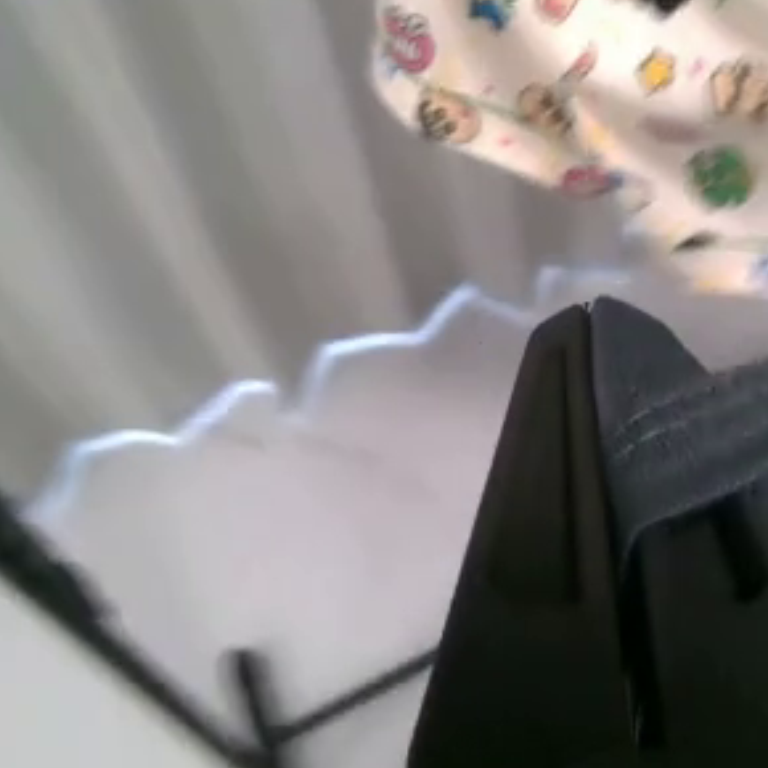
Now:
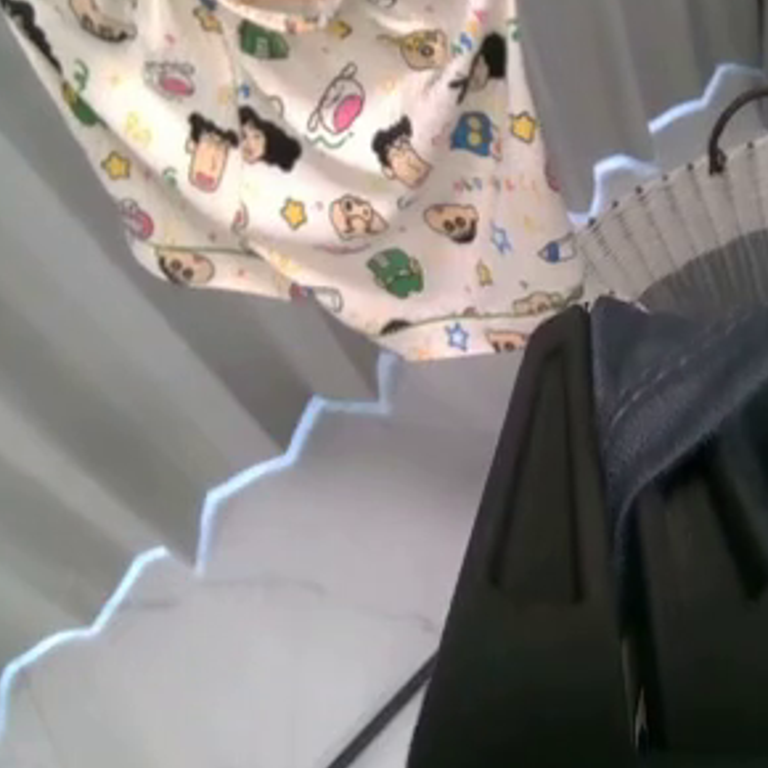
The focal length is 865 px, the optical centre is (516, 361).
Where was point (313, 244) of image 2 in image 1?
[648, 120]
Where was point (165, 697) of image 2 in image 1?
[228, 536]
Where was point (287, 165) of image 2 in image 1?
[667, 8]
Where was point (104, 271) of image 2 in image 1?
[320, 82]
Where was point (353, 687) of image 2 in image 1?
[426, 599]
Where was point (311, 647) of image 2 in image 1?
[392, 541]
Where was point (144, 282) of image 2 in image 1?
[352, 102]
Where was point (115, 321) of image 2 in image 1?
[308, 133]
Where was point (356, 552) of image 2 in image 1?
[464, 460]
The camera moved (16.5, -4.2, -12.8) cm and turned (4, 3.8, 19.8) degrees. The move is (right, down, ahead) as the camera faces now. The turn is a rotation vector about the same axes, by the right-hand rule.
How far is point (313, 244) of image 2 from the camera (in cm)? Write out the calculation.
Same point in image 1: (648, 120)
Lens distortion: small
With the camera's turn undone = (648, 120) rotated by (-4, -3.8, -19.8) degrees = (512, 164)
Shift in x = 512 − 313 = 199 px
Pixels from centre = 512 − 516 = -4 px
Depth = (focal length × move right − pixels from centre × move ahead) / shift = (865 × 16.5 − (-4) × (-12.8)) / 199 = (14272.5 − 51.2) / 199 = 14221.3 / 199 = 71.5 cm
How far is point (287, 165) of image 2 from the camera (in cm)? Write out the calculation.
Same point in image 1: (667, 8)
Lens distortion: small
With the camera's turn undone = (667, 8) rotated by (-4, -3.8, -19.8) degrees = (492, 58)
Shift in x = 492 − 287 = 205 px
Pixels from centre = 492 − 516 = -24 px
Depth = (focal length × move right − pixels from centre × move ahead) / shift = (865 × 16.5 − (-24) × (-12.8)) / 205 = (14272.5 − 307.2) / 205 = 13965.3 / 205 = 68.1 cm
